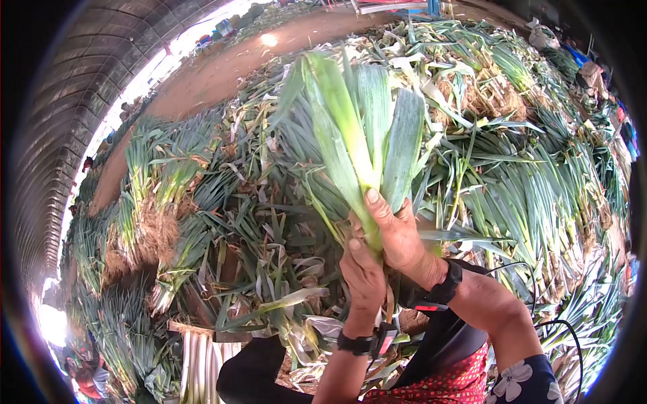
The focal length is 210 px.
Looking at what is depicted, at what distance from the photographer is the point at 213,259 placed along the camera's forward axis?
0.98 m

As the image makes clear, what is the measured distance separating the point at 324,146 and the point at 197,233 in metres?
1.09

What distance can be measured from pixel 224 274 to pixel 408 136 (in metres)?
1.05

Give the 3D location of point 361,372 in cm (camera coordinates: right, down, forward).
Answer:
(5.4, 27.9, 26.7)

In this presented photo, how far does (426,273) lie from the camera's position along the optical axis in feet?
0.80

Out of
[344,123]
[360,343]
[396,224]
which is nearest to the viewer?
[344,123]

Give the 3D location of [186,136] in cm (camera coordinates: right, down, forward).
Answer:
(-109.2, -55.0, 123.2)

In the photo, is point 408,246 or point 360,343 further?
point 360,343

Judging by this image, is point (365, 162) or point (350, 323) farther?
point (350, 323)

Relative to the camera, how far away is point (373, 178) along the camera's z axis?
9.12 inches

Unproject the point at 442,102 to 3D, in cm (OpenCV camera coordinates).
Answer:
(58.3, -54.8, 85.1)

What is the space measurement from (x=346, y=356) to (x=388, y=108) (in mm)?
348

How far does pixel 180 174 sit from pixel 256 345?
1.10m

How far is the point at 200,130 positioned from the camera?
1.33 meters

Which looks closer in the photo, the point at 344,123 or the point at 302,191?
the point at 344,123

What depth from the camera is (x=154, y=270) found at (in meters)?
1.05

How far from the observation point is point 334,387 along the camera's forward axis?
24.6cm

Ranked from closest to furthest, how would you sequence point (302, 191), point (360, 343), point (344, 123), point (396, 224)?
point (344, 123) < point (396, 224) < point (360, 343) < point (302, 191)

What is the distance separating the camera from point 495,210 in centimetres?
66.7

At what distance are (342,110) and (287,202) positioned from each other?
81.5 cm

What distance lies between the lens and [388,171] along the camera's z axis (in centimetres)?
22.2

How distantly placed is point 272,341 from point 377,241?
0.59 m

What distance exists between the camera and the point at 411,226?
246 mm
